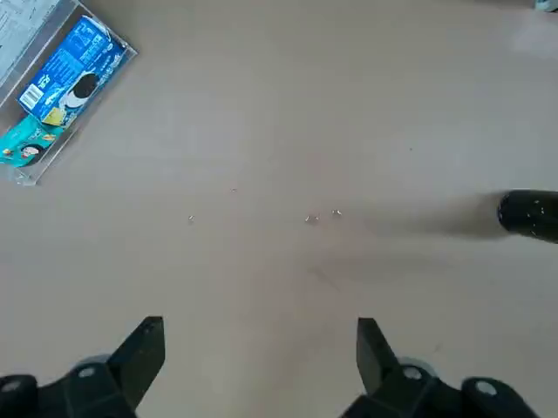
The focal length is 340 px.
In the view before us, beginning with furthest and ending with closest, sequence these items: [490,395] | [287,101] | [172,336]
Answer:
[172,336] > [287,101] > [490,395]

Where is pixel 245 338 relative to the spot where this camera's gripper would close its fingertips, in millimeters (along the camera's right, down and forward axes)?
(-61, 194, 507)

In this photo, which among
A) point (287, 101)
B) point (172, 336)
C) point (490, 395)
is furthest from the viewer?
point (172, 336)

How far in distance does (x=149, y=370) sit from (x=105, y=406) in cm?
5.6

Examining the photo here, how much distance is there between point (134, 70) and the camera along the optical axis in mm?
605

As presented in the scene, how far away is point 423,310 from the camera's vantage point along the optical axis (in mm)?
665

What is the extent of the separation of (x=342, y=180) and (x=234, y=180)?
202 millimetres

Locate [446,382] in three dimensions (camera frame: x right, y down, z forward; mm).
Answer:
(339, 344, 683)

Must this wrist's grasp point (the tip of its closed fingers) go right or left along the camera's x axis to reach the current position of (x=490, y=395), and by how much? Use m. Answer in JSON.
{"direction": "right", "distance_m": 0.062}

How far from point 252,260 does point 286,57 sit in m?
0.38

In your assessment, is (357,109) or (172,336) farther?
(172,336)

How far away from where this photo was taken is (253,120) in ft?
2.03

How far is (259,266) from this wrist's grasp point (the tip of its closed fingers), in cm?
49.6

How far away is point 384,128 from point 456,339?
0.44m

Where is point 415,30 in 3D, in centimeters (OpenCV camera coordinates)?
(24.4, -33.2, 60.7)

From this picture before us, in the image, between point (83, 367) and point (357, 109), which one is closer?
point (83, 367)

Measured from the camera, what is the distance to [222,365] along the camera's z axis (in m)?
0.67

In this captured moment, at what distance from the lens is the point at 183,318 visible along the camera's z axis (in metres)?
0.66

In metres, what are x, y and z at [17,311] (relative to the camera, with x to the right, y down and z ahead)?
(-0.509, 0.189, 0.649)

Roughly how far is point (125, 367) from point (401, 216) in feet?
1.99

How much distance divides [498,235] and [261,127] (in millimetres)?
501

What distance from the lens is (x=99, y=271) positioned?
0.64 m

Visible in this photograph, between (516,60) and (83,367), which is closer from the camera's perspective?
(83,367)

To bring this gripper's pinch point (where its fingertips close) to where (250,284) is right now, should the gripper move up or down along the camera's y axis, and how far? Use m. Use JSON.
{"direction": "down", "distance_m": 0.085}

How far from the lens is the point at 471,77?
0.62m

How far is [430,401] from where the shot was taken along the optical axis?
88 mm

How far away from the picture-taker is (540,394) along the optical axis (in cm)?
68.9
